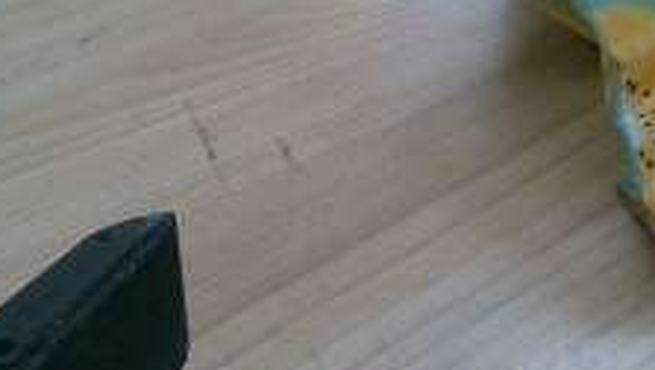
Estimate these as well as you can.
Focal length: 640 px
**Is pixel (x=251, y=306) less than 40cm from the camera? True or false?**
true

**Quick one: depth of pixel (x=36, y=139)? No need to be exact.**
Around 22cm.

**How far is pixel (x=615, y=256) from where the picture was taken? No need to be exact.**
Roughly 16cm from the viewpoint.

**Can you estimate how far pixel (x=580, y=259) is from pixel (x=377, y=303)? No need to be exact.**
approx 5cm

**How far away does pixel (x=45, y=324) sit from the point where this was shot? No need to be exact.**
That's 7cm.

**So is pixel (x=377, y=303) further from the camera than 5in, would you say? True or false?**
true

